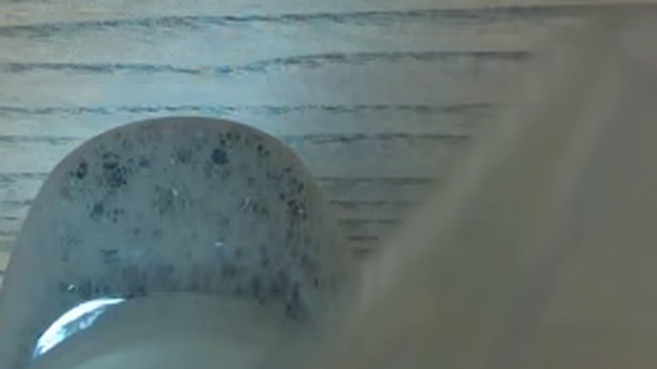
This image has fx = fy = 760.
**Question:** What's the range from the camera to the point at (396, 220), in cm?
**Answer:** About 19.0 cm.

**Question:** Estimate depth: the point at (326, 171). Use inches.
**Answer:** About 7.4 in.

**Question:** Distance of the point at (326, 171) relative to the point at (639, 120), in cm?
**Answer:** About 7.6 cm.

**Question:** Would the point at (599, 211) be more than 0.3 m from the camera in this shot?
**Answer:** Nope.

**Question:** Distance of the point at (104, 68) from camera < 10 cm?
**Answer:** Nope.

